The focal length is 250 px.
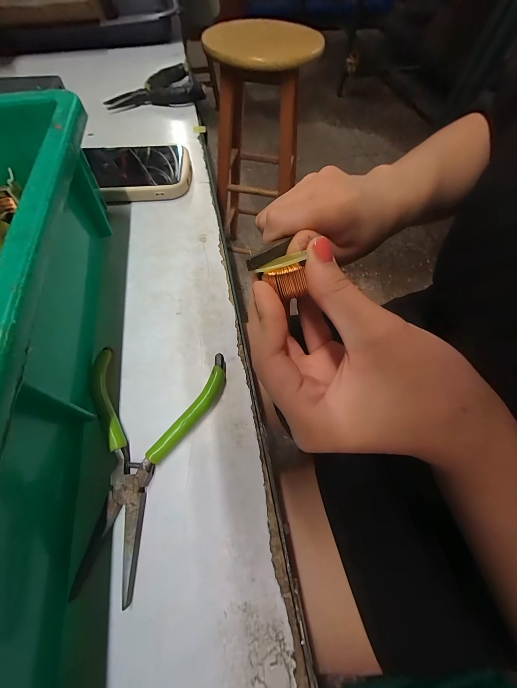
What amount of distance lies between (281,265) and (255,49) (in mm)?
775

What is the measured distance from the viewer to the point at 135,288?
7.55 inches

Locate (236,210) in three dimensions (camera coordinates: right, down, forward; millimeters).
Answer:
(-96, -571, 1091)

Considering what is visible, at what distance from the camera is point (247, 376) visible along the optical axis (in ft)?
0.531

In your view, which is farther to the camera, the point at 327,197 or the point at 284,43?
the point at 284,43

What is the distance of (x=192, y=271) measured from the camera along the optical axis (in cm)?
20.0

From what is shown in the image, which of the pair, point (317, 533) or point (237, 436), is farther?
point (317, 533)

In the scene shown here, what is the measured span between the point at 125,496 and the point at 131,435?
31 millimetres

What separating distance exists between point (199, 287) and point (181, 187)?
118 millimetres

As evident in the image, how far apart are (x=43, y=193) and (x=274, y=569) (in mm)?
208

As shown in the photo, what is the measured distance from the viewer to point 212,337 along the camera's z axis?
173 millimetres

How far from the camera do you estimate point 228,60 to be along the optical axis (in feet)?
1.882

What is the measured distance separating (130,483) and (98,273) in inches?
5.92

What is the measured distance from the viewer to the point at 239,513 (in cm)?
12.7

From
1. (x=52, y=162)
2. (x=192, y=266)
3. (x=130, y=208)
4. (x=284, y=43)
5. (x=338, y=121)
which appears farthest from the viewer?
(x=338, y=121)

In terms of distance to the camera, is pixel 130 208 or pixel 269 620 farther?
pixel 130 208

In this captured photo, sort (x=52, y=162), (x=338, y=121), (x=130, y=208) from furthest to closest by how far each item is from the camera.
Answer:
(x=338, y=121) > (x=130, y=208) > (x=52, y=162)

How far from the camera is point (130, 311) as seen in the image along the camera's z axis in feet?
0.594

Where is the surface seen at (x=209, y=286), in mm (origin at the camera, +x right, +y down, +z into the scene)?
(-38, -44, 195)

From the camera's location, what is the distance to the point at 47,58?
16.64 inches

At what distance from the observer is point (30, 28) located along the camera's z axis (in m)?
0.394

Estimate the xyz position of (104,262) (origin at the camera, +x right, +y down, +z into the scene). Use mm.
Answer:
(-120, -64, 195)

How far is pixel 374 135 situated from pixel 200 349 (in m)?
2.499
